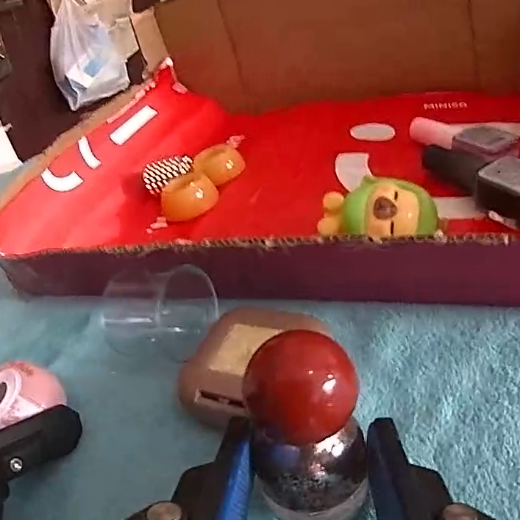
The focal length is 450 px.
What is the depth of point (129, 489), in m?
0.143
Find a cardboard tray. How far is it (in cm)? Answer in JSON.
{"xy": [437, 13], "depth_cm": 28.8}
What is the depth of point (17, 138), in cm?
79.5
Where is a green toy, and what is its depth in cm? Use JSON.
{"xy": [379, 209], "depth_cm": 16.9}
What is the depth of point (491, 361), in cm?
15.0
